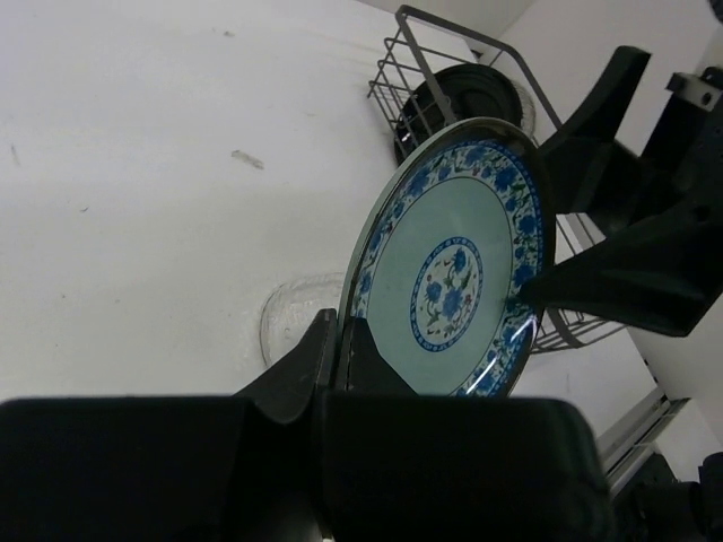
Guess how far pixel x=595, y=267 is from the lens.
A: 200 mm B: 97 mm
A

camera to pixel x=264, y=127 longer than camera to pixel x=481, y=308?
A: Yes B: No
A

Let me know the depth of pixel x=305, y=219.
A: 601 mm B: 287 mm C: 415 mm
C

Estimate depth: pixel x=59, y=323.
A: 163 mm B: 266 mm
B

